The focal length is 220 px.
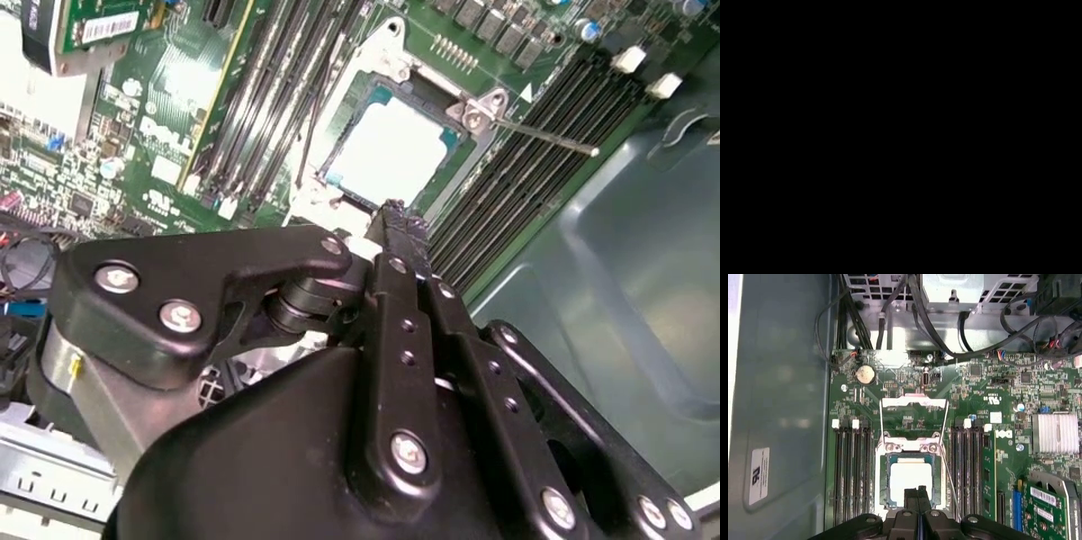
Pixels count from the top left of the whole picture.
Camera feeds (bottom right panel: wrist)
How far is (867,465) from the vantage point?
0.234 metres

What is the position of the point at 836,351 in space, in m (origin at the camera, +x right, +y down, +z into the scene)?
(-0.076, -0.065, 0.247)

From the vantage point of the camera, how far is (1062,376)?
24.9 cm

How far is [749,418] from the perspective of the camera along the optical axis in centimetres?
11.7

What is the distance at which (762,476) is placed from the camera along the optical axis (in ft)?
0.422

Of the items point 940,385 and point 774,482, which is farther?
point 940,385

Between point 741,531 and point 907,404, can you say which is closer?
point 741,531

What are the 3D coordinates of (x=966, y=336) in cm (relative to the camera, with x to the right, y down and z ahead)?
(7.5, -8.8, 26.4)

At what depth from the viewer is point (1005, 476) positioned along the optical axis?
0.238 m

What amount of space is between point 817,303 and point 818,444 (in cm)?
13.8

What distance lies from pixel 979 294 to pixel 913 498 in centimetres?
15.7

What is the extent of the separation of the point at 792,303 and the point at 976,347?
0.651 feet

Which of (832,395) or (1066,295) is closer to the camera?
(1066,295)

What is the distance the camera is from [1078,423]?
0.244 m

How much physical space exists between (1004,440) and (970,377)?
79mm

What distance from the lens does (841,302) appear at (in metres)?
0.264

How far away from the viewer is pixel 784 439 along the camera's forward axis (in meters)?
0.153

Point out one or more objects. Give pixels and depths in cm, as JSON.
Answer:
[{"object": "round coin battery", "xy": [865, 374], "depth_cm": 23.8}, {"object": "cpu cover", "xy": [913, 401], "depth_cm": 24.2}]
